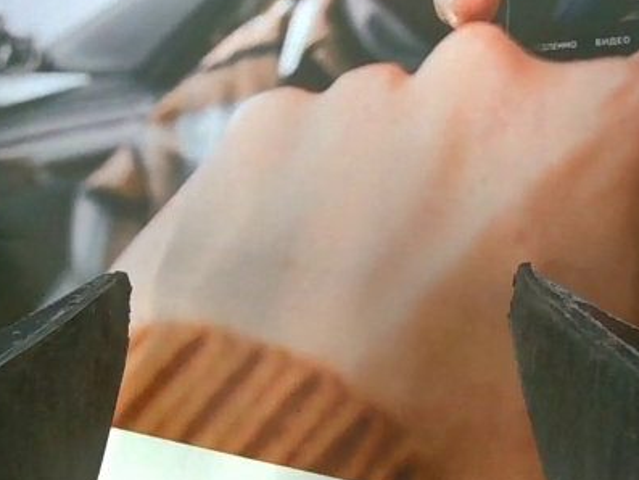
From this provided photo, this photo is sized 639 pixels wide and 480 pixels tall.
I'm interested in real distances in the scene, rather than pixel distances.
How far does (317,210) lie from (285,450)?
0.061 meters

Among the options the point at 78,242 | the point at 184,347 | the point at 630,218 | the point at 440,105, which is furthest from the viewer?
the point at 78,242

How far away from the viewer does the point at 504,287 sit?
0.155 meters

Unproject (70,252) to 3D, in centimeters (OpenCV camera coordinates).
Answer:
(-7.8, 0.4, 21.8)

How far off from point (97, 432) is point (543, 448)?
81mm

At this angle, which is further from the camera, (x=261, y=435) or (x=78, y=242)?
(x=78, y=242)

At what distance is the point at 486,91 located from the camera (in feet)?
0.520

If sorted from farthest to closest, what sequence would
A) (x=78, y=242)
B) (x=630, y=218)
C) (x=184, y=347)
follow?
(x=78, y=242)
(x=184, y=347)
(x=630, y=218)

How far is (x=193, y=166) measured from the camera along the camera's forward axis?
7.77 inches

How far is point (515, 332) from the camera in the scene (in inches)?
5.73

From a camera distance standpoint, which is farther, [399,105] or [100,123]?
[100,123]

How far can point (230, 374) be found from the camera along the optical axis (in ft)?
0.616

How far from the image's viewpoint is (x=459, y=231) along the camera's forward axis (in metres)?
0.161

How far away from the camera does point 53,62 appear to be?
0.738ft

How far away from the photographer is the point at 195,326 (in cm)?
19.4

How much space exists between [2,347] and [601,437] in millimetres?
87

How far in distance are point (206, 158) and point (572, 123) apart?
98 millimetres

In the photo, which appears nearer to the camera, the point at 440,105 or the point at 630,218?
the point at 630,218

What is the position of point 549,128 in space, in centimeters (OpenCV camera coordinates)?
(5.1, -2.5, 15.2)

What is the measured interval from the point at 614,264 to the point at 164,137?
12.6cm

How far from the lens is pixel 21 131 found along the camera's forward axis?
0.758 feet

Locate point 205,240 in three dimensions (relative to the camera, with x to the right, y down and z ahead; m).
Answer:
(-0.032, 0.000, 0.194)
